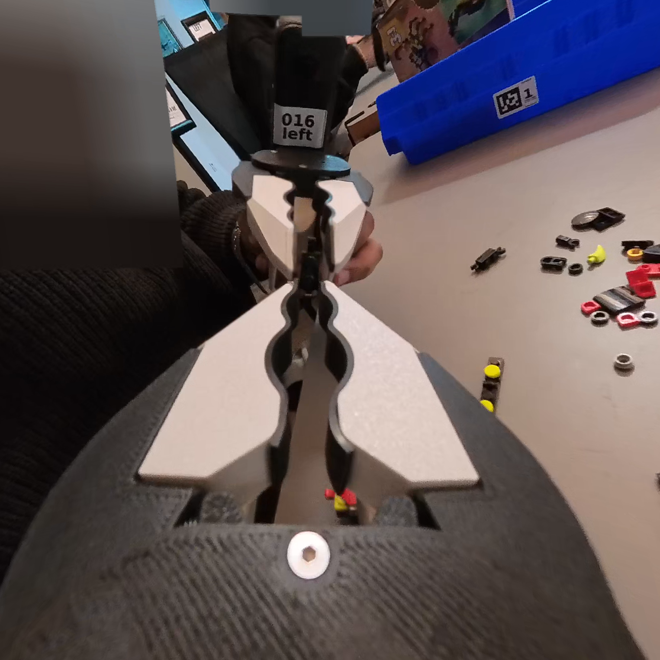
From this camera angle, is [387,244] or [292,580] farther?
[387,244]

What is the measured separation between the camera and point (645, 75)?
13.75 inches

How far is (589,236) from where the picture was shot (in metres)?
0.252

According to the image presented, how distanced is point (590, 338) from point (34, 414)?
30.4cm

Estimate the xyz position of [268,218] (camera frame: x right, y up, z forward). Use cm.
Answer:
(-3.3, 5.8, 17.5)

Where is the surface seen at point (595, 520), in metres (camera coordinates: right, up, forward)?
(0.108, -0.077, 0.153)

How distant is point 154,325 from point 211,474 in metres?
0.217

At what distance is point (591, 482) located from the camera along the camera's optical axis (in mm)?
162

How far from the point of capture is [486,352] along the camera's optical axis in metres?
0.231

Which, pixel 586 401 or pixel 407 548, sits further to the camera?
pixel 586 401

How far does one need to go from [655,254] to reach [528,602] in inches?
9.44

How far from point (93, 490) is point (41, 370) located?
6.46 inches

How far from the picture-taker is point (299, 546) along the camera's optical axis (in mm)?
53

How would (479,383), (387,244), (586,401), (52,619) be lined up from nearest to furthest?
1. (52,619)
2. (586,401)
3. (479,383)
4. (387,244)

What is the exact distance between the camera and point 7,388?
0.166m

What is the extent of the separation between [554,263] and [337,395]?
0.228m

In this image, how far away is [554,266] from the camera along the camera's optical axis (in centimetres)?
24.4

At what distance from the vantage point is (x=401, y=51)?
452mm

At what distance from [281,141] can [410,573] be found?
280mm

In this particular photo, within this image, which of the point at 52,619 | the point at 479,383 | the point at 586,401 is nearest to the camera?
the point at 52,619

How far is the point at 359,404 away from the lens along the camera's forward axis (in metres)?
0.080

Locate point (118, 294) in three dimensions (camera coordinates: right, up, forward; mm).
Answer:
(-141, 24, 223)

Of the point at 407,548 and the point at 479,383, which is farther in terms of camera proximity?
the point at 479,383
